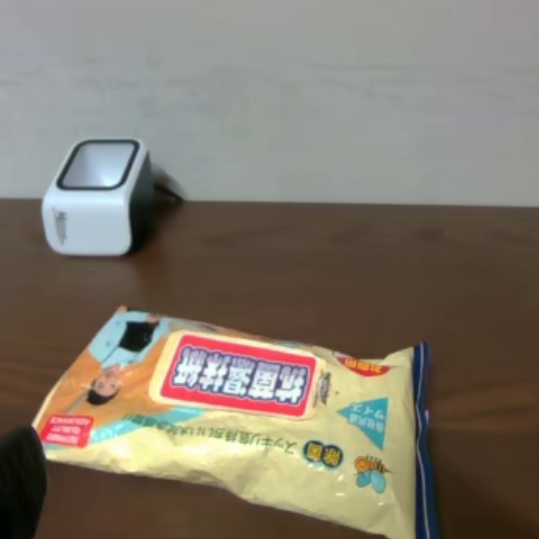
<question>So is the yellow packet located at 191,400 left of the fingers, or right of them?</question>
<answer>I'd say left.</answer>
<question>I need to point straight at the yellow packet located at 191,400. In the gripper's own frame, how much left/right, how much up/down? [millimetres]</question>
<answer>The gripper should go 53 mm left and 101 mm down.</answer>
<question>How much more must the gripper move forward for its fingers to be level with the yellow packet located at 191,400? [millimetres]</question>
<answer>Estimated 148 mm.</answer>
